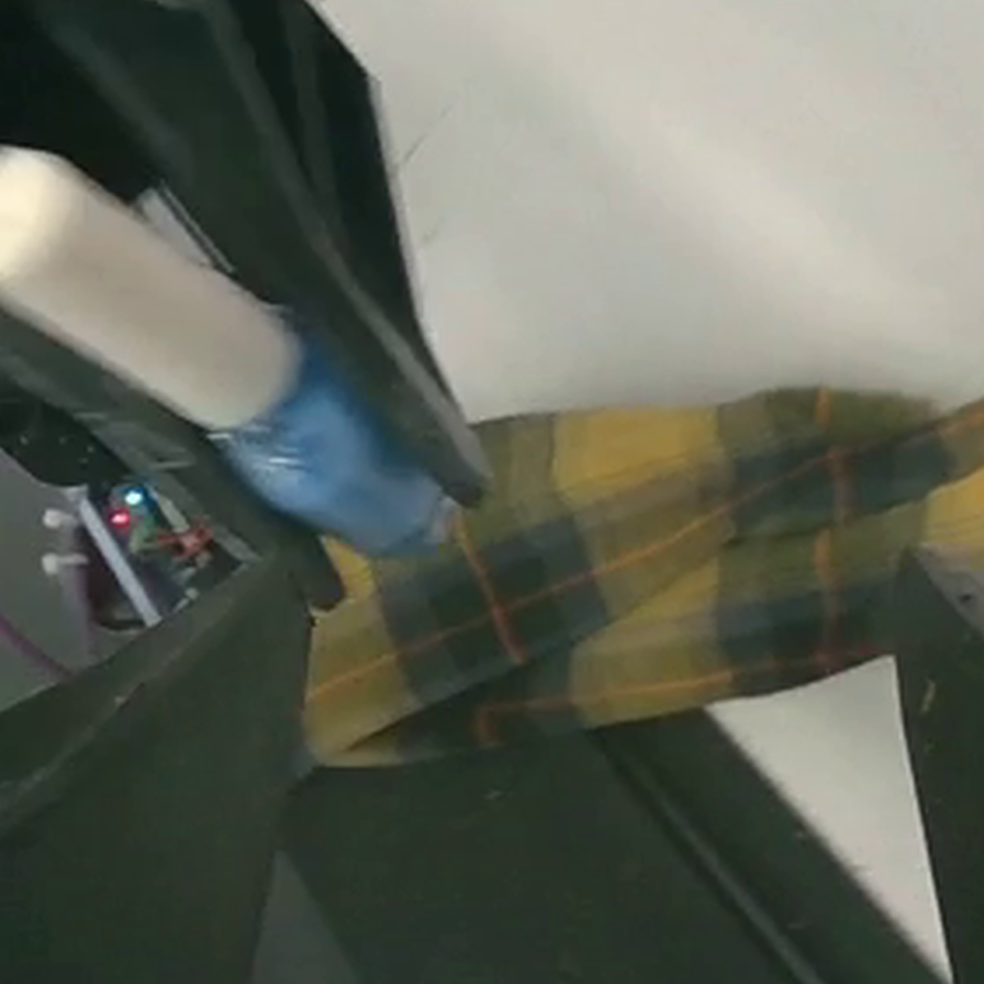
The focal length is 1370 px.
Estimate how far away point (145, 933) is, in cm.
9.7
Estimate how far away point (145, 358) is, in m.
0.152
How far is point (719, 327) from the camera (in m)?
0.511
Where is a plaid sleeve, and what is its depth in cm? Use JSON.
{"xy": [656, 562], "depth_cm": 45.5}
